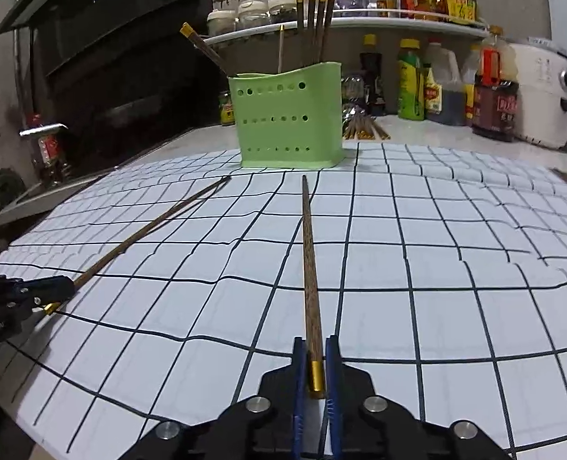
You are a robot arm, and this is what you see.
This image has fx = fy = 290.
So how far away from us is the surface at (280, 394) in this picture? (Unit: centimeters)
7.9 cm from the camera.
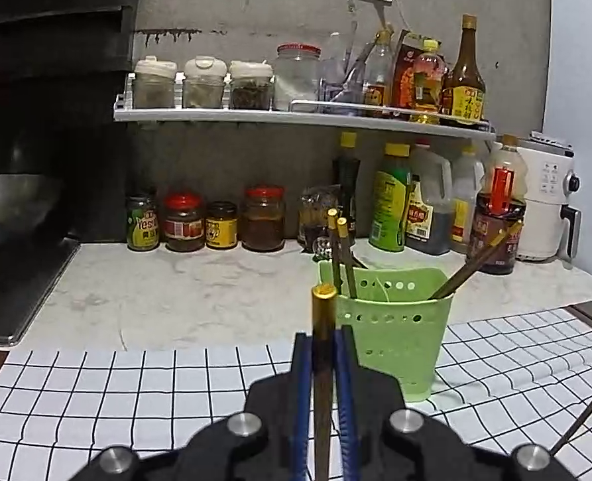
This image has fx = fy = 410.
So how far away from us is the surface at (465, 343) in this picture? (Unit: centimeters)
53.5 cm from the camera.
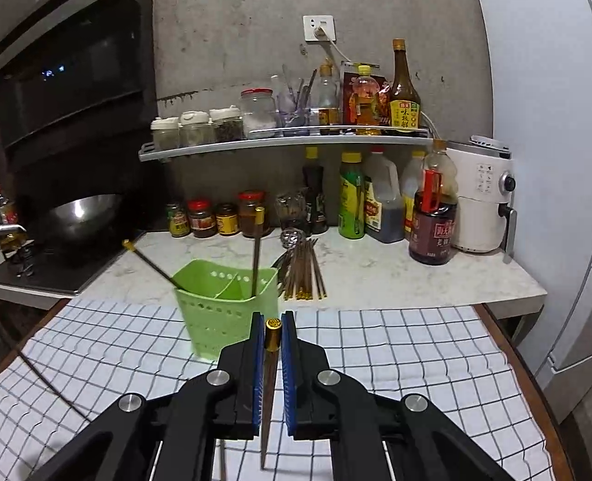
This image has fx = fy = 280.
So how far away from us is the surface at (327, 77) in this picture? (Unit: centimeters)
65.3 cm from the camera.
